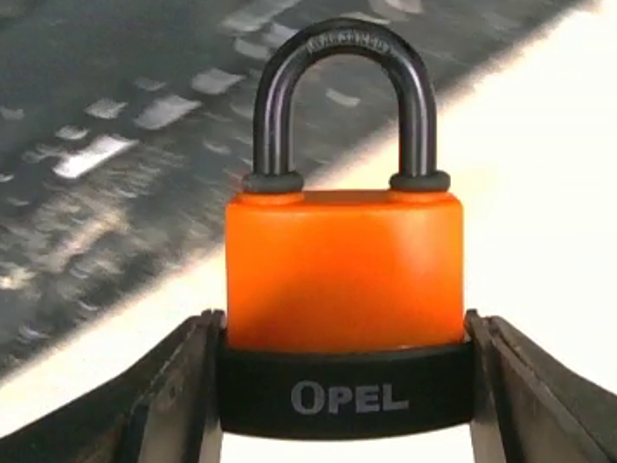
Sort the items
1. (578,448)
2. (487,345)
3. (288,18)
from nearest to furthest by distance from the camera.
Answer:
(578,448)
(487,345)
(288,18)

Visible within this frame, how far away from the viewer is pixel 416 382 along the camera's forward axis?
0.409 feet

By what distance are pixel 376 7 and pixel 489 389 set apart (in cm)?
10.9

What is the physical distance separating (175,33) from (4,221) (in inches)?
2.61

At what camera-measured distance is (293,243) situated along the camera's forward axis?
12.7cm

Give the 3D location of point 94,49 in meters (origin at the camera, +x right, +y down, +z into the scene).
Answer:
(-0.054, -0.046, 0.190)

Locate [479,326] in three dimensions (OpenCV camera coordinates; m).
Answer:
(0.030, 0.017, 0.133)

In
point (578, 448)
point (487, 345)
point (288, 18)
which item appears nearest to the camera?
point (578, 448)

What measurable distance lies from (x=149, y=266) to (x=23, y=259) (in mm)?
33

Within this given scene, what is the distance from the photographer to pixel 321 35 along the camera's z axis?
0.128 m

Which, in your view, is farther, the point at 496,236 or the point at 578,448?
the point at 496,236

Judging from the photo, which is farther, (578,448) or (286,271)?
(286,271)

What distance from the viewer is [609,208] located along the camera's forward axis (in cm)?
20.1

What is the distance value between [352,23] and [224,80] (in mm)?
71

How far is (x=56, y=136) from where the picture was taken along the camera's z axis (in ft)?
0.639

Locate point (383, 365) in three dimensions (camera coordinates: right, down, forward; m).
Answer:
(0.012, 0.021, 0.123)

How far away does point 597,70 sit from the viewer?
19.4 cm

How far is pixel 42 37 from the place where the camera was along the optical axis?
190mm

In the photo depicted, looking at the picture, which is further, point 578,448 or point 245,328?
point 245,328

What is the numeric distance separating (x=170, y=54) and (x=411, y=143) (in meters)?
0.086

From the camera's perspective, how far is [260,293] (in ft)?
0.421

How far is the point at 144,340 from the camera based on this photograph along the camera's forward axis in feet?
0.685

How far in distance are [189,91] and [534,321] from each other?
0.367 feet
